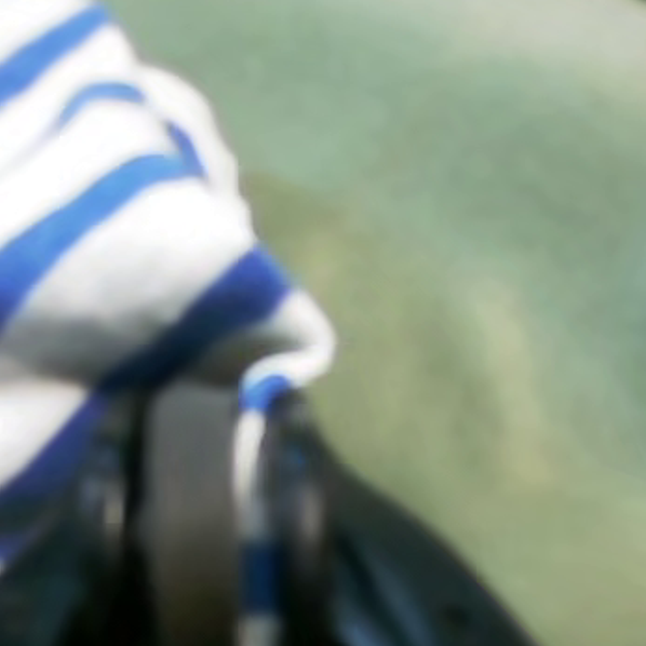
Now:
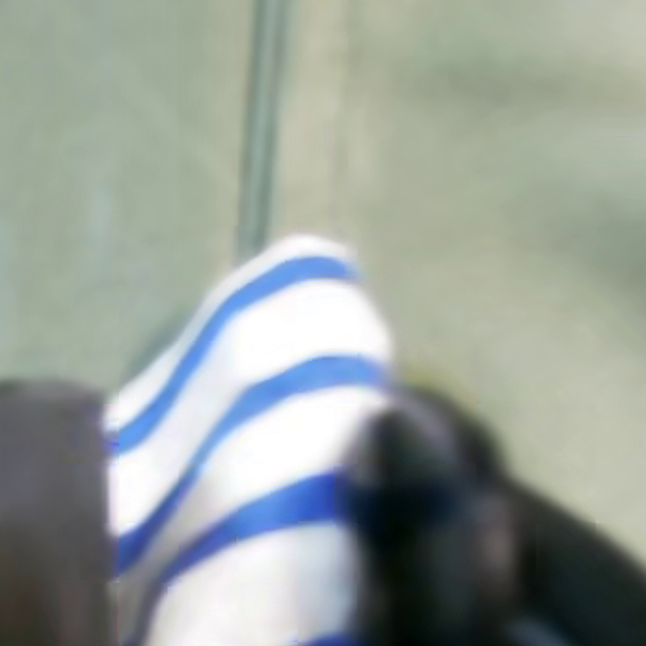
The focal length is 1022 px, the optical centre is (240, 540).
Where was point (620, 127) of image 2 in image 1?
out of view
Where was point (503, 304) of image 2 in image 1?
out of view
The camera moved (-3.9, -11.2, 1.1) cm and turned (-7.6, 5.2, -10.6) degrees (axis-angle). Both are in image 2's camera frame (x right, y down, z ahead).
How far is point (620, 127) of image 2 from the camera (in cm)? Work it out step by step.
Same point in image 1: out of view, so can't triangulate
Estimated depth ≈ 14.5 cm
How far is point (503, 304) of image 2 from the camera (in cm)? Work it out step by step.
Same point in image 1: out of view, so can't triangulate
Estimated depth ≈ 14.3 cm
